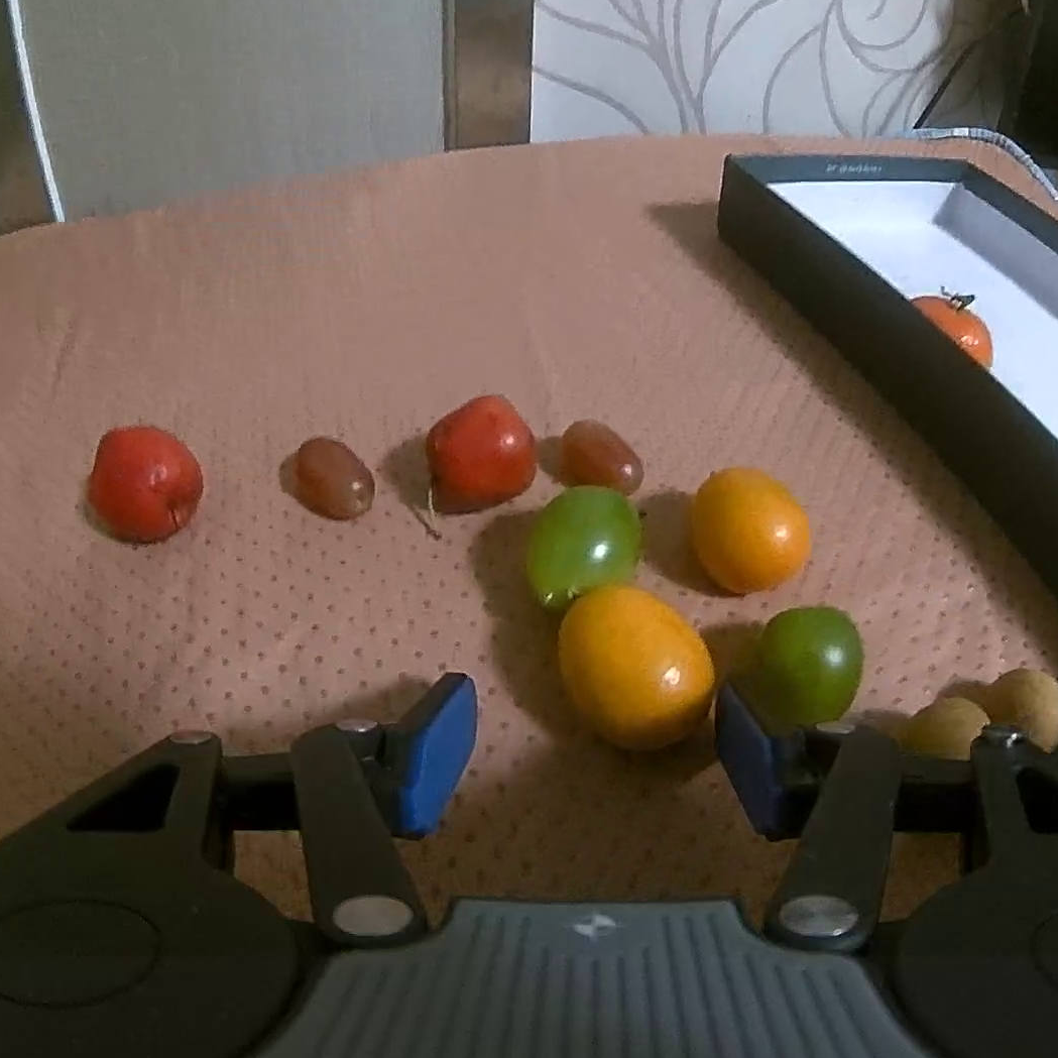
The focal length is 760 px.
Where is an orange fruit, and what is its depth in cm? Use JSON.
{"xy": [635, 668], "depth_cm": 15.3}
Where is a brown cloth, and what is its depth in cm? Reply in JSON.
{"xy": [297, 308], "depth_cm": 28.3}
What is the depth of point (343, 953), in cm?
5.4
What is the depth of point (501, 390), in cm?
25.1
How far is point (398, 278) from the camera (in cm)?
30.1
